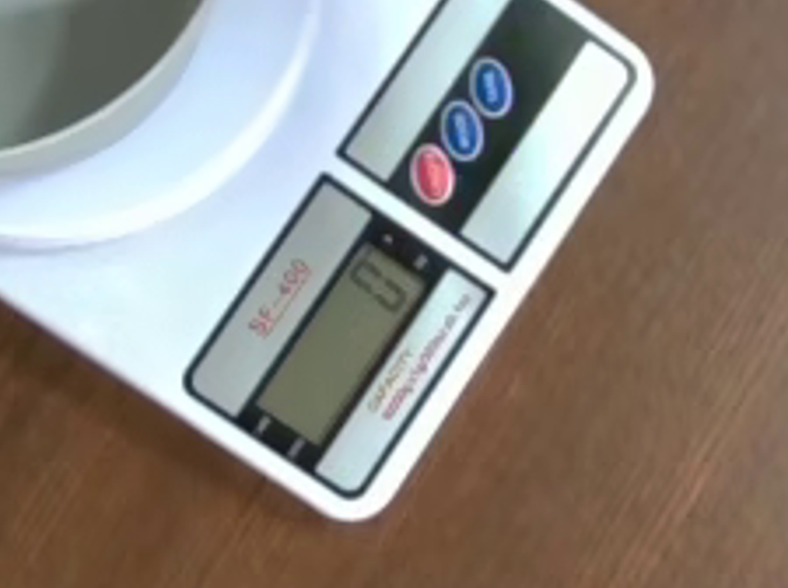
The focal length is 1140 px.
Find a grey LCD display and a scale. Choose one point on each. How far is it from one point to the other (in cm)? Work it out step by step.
Grey LCD display: pixel (376, 295), depth ≈ 29.9 cm
Scale: pixel (285, 257), depth ≈ 29.7 cm
Gap across the image ≈ 2.6 cm
Depth gap = 29.9 − 29.7 = 0.2 cm
Total distance = √(gap across the image² + depth gap²) = √(2.6² + 0.2²) = 2.6 cm
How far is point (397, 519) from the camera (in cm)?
31.1
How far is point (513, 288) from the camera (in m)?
0.303
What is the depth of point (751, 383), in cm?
31.6
